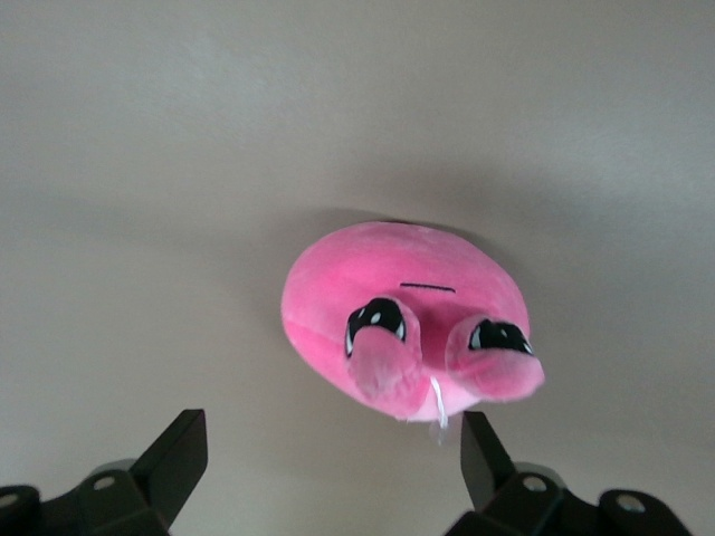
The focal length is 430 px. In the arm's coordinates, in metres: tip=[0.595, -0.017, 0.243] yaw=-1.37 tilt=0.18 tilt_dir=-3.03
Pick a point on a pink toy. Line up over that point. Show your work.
Pink toy: at (398, 312)
Going straight down, the gripper lands at: (344, 345)
Gap right in the image ≈ 0.029 m
Gap up in the image ≈ 0.020 m
Image right, in the arm's axes = (cos(yaw), sin(yaw)) = (cos(-1.37), sin(-1.37)) = (0.199, -0.980)
Image up, in the arm's axes = (-sin(yaw), cos(yaw)) = (0.980, 0.199)
Move = gap right × image right + gap up × image up = 0.029 × (0.199, -0.980) + 0.020 × (0.980, 0.199) = (0.025, -0.024) m
Target = tip + move = (0.595, -0.017) + (0.025, -0.024) = (0.620, -0.041) m
Length of the move = √(0.025² + (-0.024)²) = 0.035 m
Lined up before moving (within 0.02 m)? 0.035 ≥ 0.02, so no
